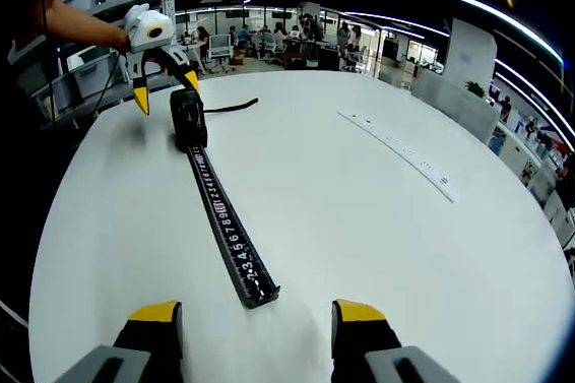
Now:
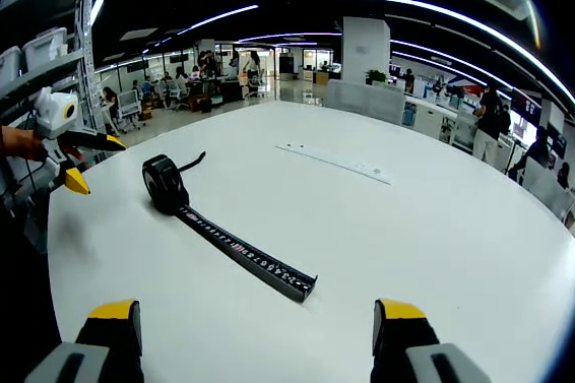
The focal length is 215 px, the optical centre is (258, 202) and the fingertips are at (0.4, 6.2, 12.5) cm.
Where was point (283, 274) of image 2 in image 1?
[246, 263]
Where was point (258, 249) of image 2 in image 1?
[239, 218]
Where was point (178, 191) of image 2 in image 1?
[196, 129]
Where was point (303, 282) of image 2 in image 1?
[262, 285]
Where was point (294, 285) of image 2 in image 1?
[248, 285]
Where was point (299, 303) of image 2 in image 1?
[247, 308]
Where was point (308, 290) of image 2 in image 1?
[261, 298]
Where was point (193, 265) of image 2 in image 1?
[169, 211]
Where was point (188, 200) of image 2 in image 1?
[206, 141]
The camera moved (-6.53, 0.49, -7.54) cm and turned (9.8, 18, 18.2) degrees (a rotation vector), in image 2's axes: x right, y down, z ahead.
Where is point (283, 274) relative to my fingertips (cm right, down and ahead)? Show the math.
Same point in image 1: (246, 263)
Lens distortion: small
Without the rotation = (246, 263) rotated by (-9.8, -18, -18.2) degrees = (202, 322)
Parallax in x = 202 − 283 = -81 px
Pixels from centre = 202 − 258 = -56 px
Depth = (focal length × move right − pixels from centre × move ahead) ÷ parallax = (215 × (-6.53) − (-56) × (-7.54)) ÷ (-81) = (-1403.95 − 422.24) ÷ (-81) = -1826.19 ÷ (-81) = 22.5 cm
Right of the camera ≈ 2.8 cm
Down from the camera ≈ 7.9 cm
Offset = (right, down, depth) − fingertips = (2.8, 7.9, 22.5) − (0.4, 6.2, 12.5) = (2.4, 1.7, 10.0) cm
If I closed now, would that point be between the fingertips? no
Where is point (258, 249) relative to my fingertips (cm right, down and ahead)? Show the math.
Same point in image 1: (239, 218)
Lens distortion: small
Without the rotation = (239, 218) rotated by (-9.8, -18, -18.2) degrees = (179, 276)
Parallax in x = 179 − 258 = -79 px
Pixels from centre = 179 − 258 = -79 px
Depth = (focal length × move right − pixels from centre × move ahead) ÷ parallax = (215 × (-6.53) − (-79) × (-7.54)) ÷ (-79) = (-1403.95 − 595.66) ÷ (-79) = -1999.61 ÷ (-79) = 25.3 cm
Right of the camera = (x − centre x) × depth ÷ focal length = (258 − 258) × 25.3 ÷ 215 = 0.0 cm
Down from the camera = (y − centre y) × depth ÷ focal length = (249 − 202) × 25.3 ÷ 215 = 5.5 cm
Offset = (right, down, depth) − fingertips = (0.0, 5.5, 25.3) − (0.4, 6.2, 12.5) = (-0.4, -0.7, 12.8) cm
If I closed now, would that point be between the fingertips? no
